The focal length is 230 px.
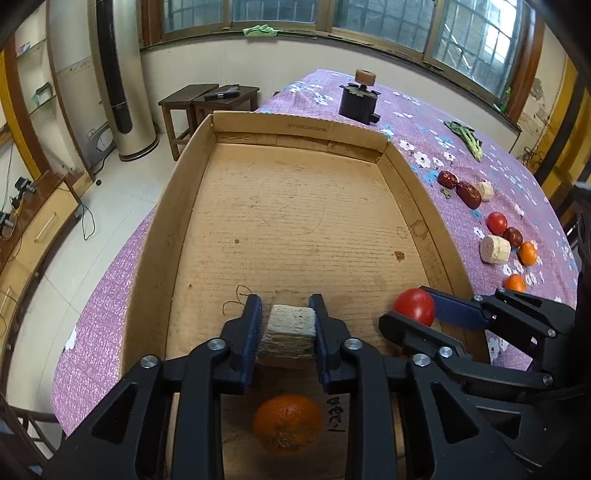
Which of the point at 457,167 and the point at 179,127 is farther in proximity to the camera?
the point at 179,127

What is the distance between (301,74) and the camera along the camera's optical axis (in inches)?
42.37

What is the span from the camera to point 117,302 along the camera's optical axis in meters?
0.124

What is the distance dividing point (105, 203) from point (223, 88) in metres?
1.073

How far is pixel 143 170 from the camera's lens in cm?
137.1

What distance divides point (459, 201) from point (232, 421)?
0.335 m

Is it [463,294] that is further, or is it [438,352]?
[463,294]

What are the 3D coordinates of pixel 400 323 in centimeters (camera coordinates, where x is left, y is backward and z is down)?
(-6.3, -10.7, 4.4)

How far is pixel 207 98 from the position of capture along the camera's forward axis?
1.040 meters

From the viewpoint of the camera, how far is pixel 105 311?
11.9cm

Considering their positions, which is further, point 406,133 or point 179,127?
point 179,127

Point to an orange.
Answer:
(288, 423)

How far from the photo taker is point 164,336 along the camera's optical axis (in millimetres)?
107

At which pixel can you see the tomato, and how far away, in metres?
(414, 307), 0.114 metres

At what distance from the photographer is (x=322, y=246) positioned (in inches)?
6.44

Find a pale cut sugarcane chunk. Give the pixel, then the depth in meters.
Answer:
(290,332), 0.091 meters

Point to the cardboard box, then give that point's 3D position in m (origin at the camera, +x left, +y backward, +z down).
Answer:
(303, 127), at (-0.020, -0.220, -0.121)

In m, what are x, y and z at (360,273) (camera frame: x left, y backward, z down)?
(-0.054, -0.154, 0.022)

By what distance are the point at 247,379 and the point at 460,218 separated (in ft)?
0.929

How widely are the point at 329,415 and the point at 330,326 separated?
6.0cm

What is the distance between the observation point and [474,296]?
0.105 metres
